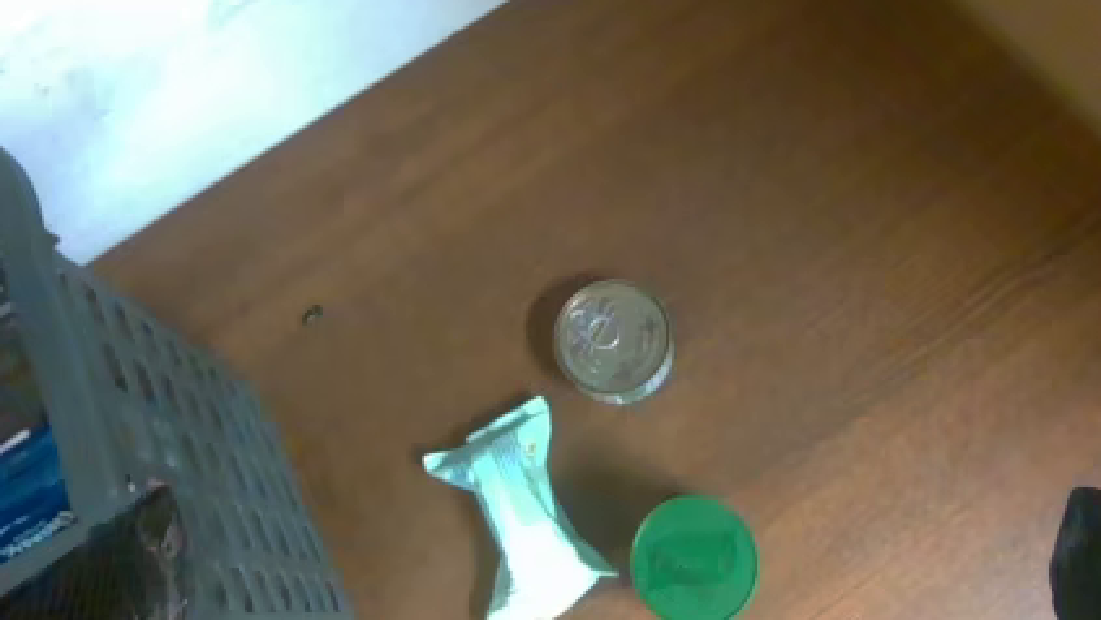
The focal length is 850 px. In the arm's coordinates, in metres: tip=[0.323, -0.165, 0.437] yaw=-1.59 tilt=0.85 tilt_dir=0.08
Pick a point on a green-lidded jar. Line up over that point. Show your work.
Green-lidded jar: pixel (696, 548)
Where the gripper would land: (709, 580)
Gap right in the picture ≈ -0.006 m
Gap up in the picture ≈ 0.016 m
Picture right, in the arm's axes = (cos(yaw), sin(yaw)) = (cos(-1.59), sin(-1.59)) = (-0.019, -1.000)
Picture up, in the arm's axes = (-sin(yaw), cos(yaw)) = (1.000, -0.019)
Move = gap right × picture right + gap up × picture up = -0.006 × (-0.019, -1.000) + 0.016 × (1.000, -0.019) = (0.016, 0.006) m
New position = tip + move = (0.323, -0.165) + (0.016, 0.006) = (0.339, -0.159) m
Distance to move = √(0.016² + 0.006²) = 0.017 m
Lined up before moving (within 0.02 m)? 0.017 < 0.02, so yes
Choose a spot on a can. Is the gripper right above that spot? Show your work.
Can: pixel (615, 339)
Where the gripper would land: (709, 580)
Gap right in the picture ≈ -0.057 m
Gap up in the picture ≈ 0.142 m
Picture right, in the arm's axes = (cos(yaw), sin(yaw)) = (cos(-1.59), sin(-1.59)) = (-0.019, -1.000)
Picture up, in the arm's axes = (-sin(yaw), cos(yaw)) = (1.000, -0.019)
Move = gap right × picture right + gap up × picture up = -0.057 × (-0.019, -1.000) + 0.142 × (1.000, -0.019) = (0.143, 0.054) m
New position = tip + move = (0.323, -0.165) + (0.143, 0.054) = (0.466, -0.111) m
Distance to move = √(0.143² + 0.054²) = 0.153 m
Lined up (within 0.02 m)? 0.153 ≥ 0.02, so no
